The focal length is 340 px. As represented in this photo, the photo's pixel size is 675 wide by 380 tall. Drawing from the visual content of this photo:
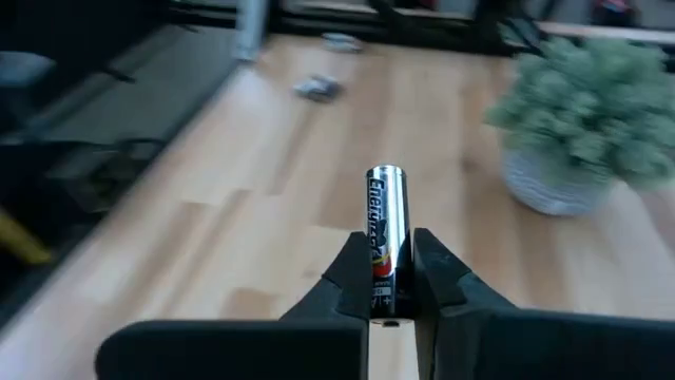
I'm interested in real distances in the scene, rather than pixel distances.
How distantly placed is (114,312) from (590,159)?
36.3cm

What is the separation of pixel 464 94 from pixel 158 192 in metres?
0.403

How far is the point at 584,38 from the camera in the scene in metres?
0.580

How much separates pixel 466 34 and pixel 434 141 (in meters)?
0.279

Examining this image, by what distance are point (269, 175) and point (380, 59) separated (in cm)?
30.4

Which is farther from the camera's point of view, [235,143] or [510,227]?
[235,143]

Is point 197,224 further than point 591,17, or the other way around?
point 591,17

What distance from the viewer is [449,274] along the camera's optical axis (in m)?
0.076

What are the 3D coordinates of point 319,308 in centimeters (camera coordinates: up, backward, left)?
(-2.1, -6.2, 0.4)

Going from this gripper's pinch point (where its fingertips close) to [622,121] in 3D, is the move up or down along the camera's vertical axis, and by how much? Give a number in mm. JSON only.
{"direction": "up", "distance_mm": 69}

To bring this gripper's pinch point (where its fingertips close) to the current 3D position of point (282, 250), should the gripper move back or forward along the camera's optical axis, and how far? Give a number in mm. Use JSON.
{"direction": "forward", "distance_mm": 186}

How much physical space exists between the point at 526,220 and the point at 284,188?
23.5 cm

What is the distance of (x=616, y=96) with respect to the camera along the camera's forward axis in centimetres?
23.6

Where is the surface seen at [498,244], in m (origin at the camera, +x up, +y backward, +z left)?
(-0.046, -0.301, -0.138)

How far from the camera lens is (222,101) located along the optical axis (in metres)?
0.460

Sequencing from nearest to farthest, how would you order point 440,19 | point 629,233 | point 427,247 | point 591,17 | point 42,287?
1. point 427,247
2. point 42,287
3. point 629,233
4. point 440,19
5. point 591,17

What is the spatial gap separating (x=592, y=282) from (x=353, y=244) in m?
0.274

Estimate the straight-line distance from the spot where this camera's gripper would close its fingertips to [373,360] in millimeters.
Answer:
158

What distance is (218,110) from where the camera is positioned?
0.446 metres

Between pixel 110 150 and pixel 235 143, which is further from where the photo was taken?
pixel 235 143

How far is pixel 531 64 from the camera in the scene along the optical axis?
286 millimetres

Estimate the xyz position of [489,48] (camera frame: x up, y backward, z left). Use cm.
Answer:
(23.5, -55.6, -24.2)

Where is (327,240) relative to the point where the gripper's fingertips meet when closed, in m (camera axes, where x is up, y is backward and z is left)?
(-0.024, -0.194, 0.023)

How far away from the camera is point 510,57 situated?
55.4cm

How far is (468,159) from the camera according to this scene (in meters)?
0.379

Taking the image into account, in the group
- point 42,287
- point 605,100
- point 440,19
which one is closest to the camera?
point 605,100

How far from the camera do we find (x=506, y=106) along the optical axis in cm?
29.1
